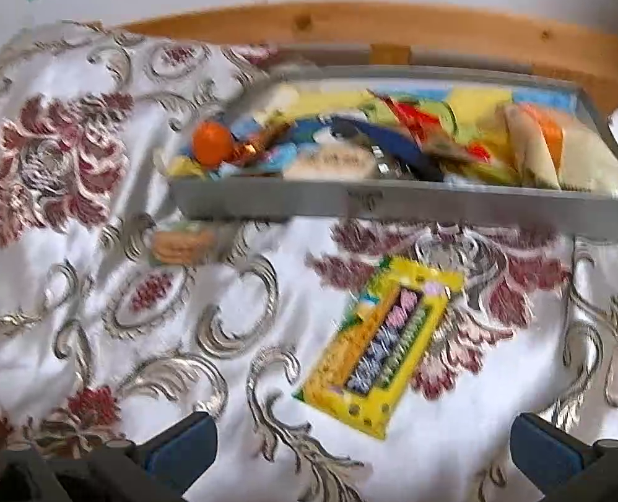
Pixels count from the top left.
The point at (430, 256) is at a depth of 28.5 centimetres.
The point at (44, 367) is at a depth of 27.2 centimetres.
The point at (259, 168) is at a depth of 36.1 centimetres.
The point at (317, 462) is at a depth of 21.2 centimetres.
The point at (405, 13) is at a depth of 47.6 centimetres.
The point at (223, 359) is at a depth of 26.6 centimetres.
